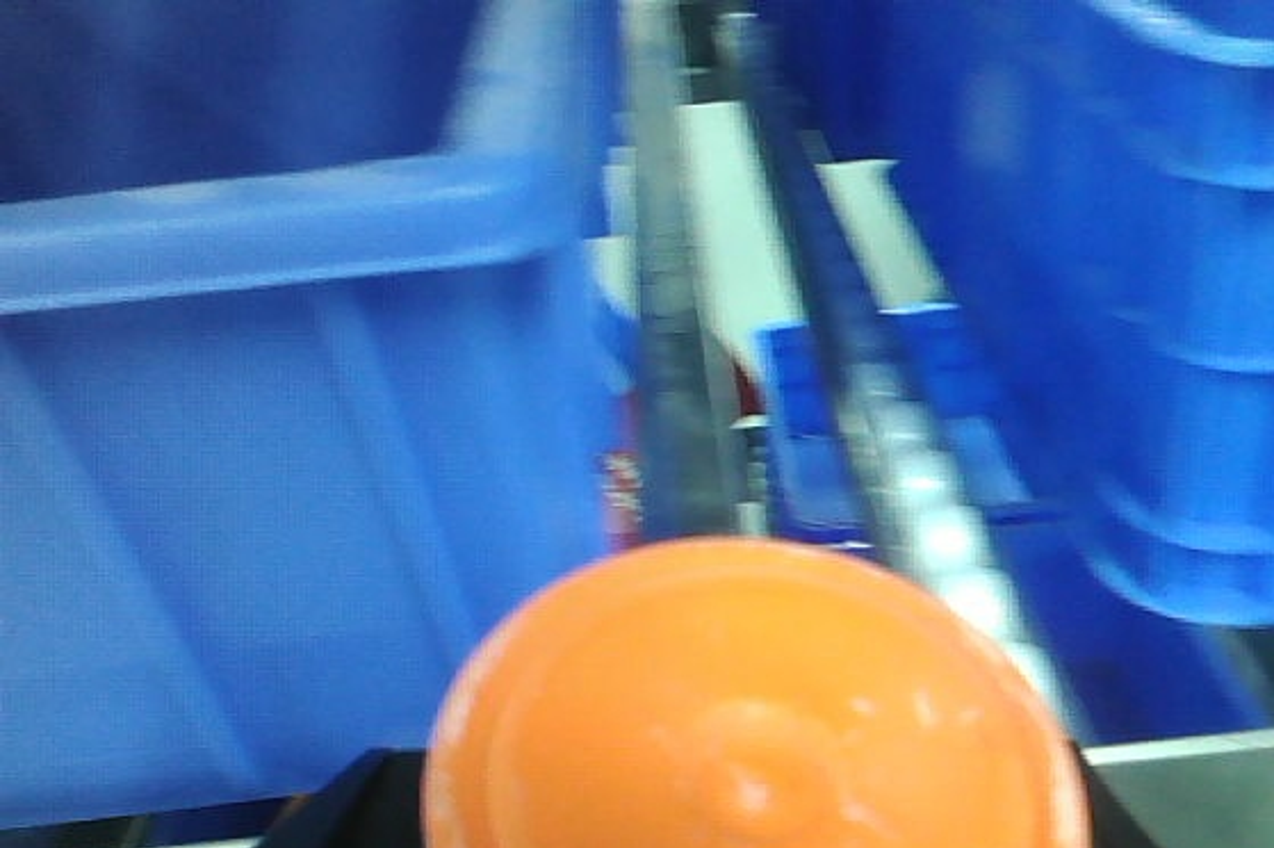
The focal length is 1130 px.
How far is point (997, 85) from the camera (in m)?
0.422
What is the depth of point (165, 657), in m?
0.268
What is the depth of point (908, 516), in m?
0.401
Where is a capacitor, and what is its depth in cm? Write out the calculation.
Pixel: (753, 798)
Edges: (422, 816), (1085, 816)
Size in pixels = 1085 - 422 = 663 px
Actual size ~ 4.8 cm
Depth = focal length * actual size / size in pixels = 1130 * 4.8 / 663 = 8.2 cm
